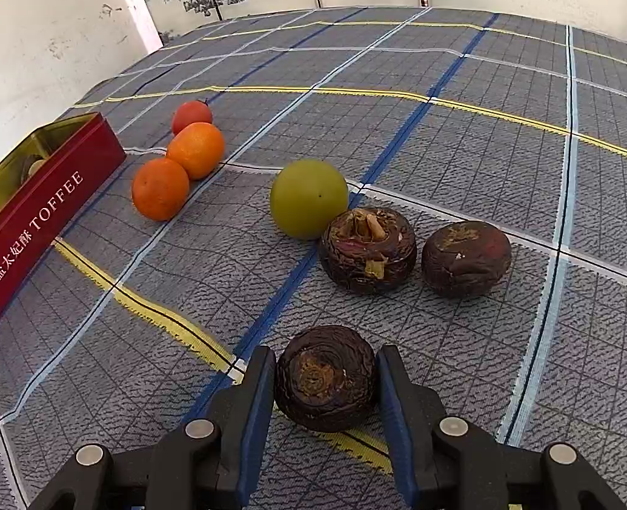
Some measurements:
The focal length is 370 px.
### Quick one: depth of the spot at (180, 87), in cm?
Approximately 39.8 cm.

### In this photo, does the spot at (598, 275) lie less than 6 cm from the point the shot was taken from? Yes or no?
No.

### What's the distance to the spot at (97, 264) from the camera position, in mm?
Approximately 206 mm.

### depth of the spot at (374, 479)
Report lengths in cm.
Approximately 10.2 cm.

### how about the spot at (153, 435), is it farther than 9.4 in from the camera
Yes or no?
No.

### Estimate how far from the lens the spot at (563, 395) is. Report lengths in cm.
Approximately 10.1 cm.

